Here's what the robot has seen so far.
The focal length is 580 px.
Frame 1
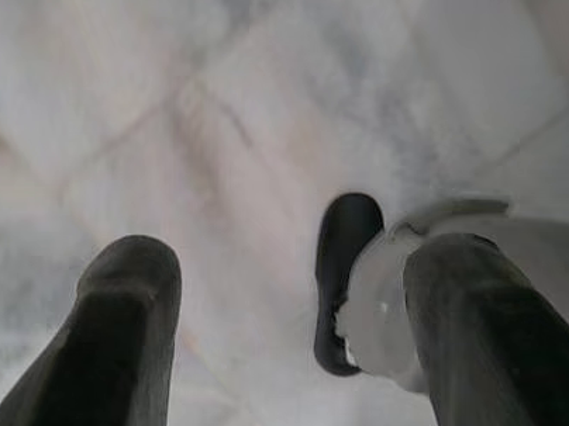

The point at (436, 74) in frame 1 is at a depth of 63.4 cm.
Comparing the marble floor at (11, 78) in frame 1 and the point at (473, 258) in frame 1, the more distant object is the marble floor at (11, 78) in frame 1.
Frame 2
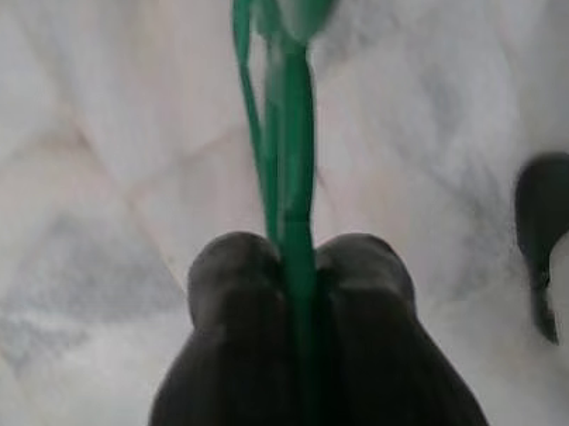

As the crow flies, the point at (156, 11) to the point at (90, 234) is 26.2 cm.
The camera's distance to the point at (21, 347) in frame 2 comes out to 68.6 cm.
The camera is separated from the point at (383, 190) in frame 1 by 62.7 cm.
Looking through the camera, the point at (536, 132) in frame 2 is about 59.0 cm away.
